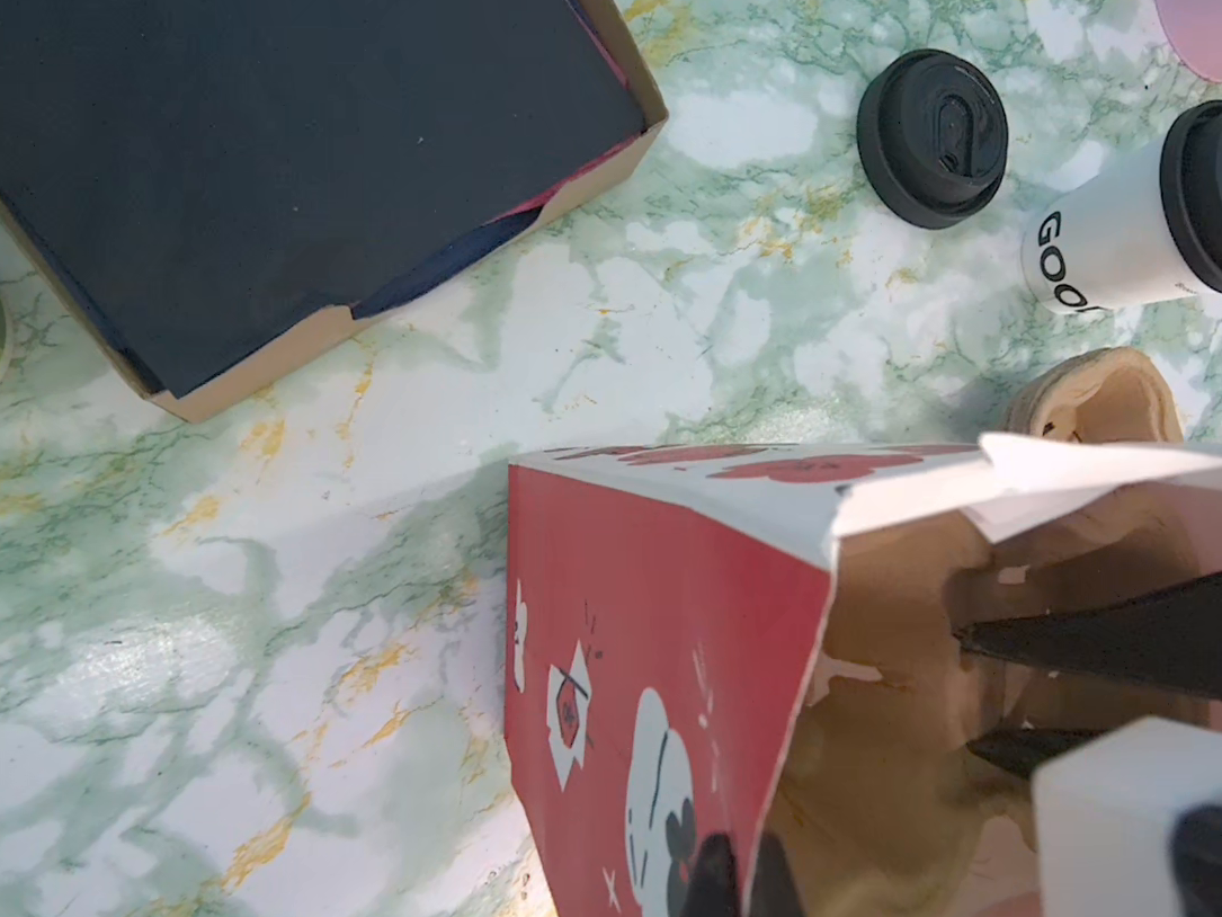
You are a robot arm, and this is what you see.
the black lid near (931, 128) grasp width - 8.7 cm
the black lid near (931, 128) depth value - 40.3 cm
